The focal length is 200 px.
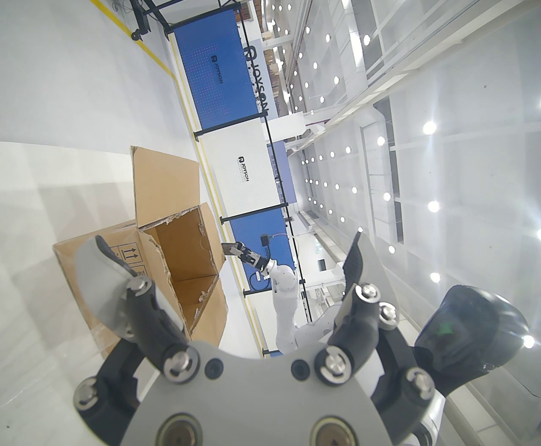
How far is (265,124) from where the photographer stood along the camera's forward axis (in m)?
3.048

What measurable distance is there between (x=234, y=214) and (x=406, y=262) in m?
4.604

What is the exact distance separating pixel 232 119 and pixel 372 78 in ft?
12.523

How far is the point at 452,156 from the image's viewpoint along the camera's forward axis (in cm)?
342.8

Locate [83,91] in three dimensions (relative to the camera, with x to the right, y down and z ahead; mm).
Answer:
(-1088, -844, 1169)

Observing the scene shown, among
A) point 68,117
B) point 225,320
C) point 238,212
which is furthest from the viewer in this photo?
point 238,212

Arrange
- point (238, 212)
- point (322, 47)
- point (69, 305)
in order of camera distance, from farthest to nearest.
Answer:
point (322, 47) > point (238, 212) > point (69, 305)

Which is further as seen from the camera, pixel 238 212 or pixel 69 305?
pixel 238 212

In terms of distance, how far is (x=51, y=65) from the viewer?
3.125 feet

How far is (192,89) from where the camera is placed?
288.7cm

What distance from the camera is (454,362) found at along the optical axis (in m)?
0.419

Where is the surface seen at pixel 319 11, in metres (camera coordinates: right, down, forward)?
(1.697, -5.990, 5.208)

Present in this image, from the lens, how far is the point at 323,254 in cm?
710.7

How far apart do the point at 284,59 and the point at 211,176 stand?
6531 mm

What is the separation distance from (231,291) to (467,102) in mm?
4896

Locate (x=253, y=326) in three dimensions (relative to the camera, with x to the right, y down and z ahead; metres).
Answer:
(-0.099, 1.966, 3.952)

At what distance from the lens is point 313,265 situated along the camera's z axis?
7.052m

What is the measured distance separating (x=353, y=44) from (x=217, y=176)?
4601mm

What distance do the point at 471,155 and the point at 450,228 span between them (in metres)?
1.408

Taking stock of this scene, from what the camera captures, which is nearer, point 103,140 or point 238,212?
point 103,140

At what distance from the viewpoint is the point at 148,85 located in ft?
6.522

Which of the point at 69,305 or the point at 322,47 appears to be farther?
the point at 322,47

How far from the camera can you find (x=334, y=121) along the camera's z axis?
5.928 meters
